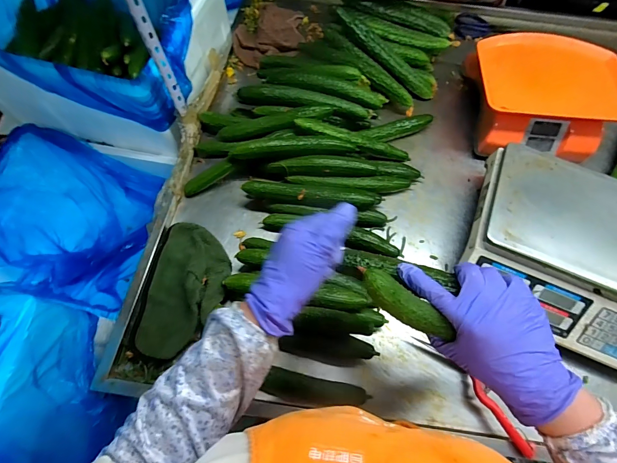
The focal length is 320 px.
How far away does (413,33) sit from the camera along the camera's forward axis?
30.77 inches

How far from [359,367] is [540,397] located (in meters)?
0.292

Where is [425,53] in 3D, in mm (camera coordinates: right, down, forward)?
(284, -430, 777)

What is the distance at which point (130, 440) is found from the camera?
0.918ft

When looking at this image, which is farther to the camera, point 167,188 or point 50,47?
point 50,47

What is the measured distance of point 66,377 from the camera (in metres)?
0.467

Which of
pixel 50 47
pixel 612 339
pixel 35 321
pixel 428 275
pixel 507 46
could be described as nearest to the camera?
pixel 428 275

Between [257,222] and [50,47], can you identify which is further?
[50,47]

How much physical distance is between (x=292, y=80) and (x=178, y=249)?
1.294 feet

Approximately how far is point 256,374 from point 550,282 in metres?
0.476

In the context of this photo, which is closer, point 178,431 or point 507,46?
point 178,431

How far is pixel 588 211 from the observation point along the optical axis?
0.521m

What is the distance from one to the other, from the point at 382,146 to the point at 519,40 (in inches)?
14.21

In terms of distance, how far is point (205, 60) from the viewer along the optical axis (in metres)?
0.769

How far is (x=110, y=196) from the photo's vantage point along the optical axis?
87.2 centimetres

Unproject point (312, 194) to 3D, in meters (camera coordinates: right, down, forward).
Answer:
(0.008, -0.067, 0.584)

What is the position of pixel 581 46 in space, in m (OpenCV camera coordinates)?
(0.573, -0.388, 0.662)

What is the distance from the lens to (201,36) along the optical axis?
0.724 metres

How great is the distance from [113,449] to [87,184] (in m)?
0.763

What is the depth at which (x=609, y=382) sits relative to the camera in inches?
20.08

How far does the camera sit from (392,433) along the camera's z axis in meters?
0.243

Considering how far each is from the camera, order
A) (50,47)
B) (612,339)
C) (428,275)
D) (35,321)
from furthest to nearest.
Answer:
(50,47)
(612,339)
(35,321)
(428,275)

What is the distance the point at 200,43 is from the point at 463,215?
0.679 metres
